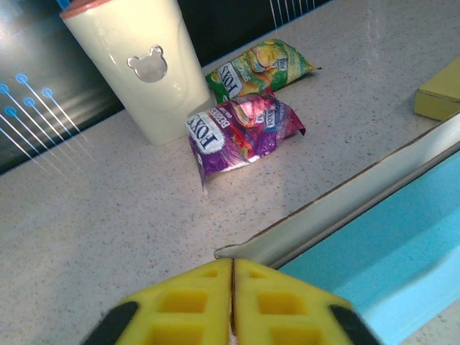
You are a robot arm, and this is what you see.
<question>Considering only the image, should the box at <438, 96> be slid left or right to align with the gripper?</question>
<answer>left</answer>
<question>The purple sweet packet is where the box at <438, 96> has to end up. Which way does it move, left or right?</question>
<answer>left</answer>
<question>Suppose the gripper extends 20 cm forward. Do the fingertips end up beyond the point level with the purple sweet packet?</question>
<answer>no</answer>
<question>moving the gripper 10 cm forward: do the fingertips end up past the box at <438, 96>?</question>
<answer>no</answer>
